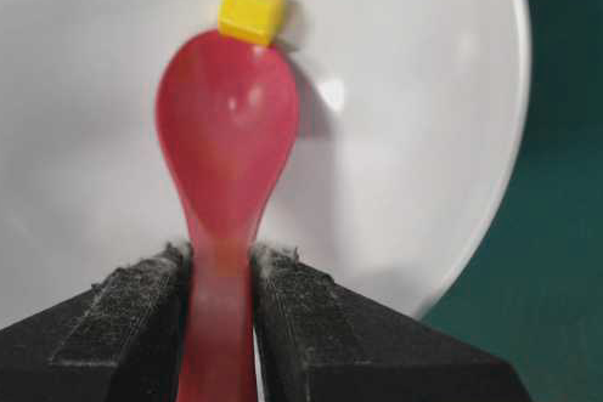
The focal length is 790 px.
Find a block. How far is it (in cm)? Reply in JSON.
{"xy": [252, 10], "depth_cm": 21.0}
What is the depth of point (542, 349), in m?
0.229
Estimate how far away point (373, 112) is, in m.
0.216
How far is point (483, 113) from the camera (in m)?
0.176
